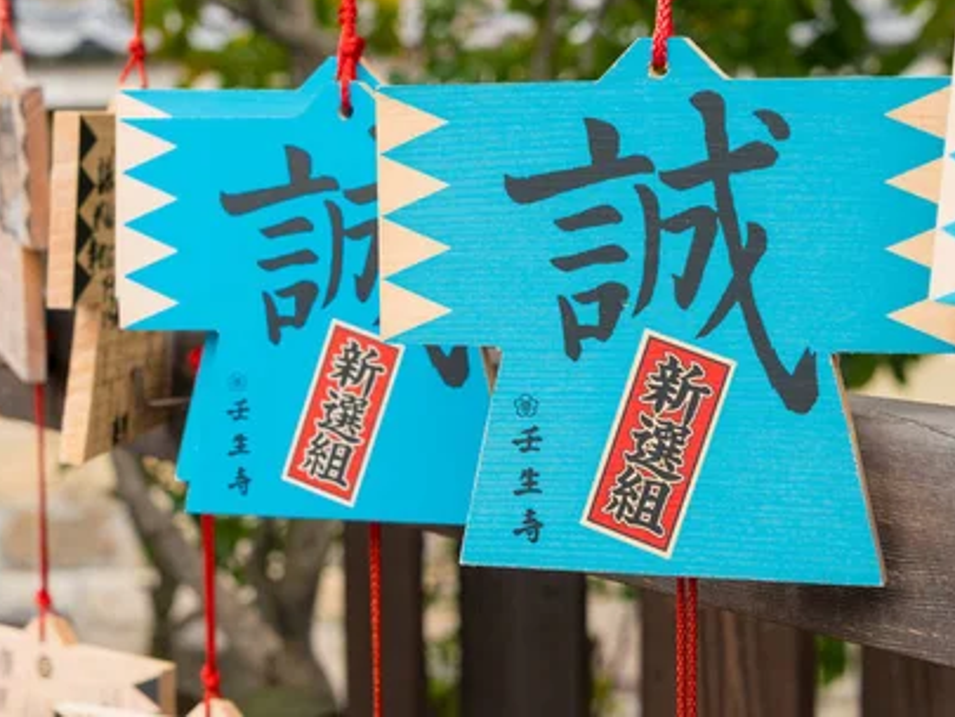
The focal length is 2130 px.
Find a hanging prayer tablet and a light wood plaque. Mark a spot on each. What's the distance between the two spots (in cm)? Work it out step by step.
Hanging prayer tablet: pixel (668, 305), depth ≈ 46.6 cm
Light wood plaque: pixel (90, 291), depth ≈ 57.9 cm
Offset across the image ≈ 14.7 cm
Depth offset = 57.9 - 46.6 = 11.3 cm
Distance = sqrt(offset across the image^2 + depth offset^2) = sqrt(14.7^2 + 11.3^2) = 18.5 cm
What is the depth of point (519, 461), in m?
0.473
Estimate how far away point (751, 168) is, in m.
0.461
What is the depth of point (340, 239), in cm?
51.3
